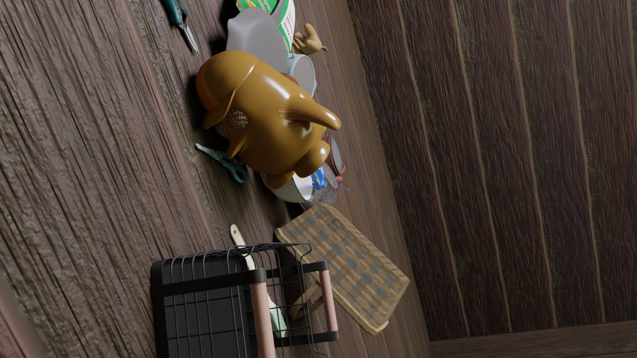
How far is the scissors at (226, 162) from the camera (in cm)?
66.9
